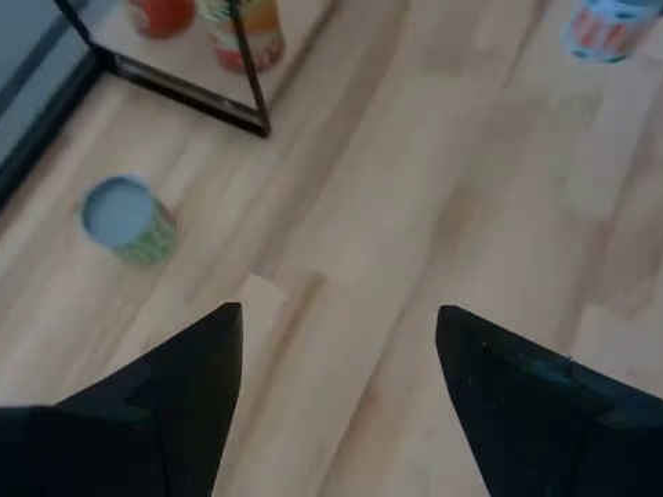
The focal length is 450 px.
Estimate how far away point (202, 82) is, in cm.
41.9
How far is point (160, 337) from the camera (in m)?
0.40
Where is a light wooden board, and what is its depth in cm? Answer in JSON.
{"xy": [500, 178], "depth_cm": 41.9}
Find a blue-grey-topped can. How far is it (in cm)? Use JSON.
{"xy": [129, 225], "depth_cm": 37.0}
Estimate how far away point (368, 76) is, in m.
0.46
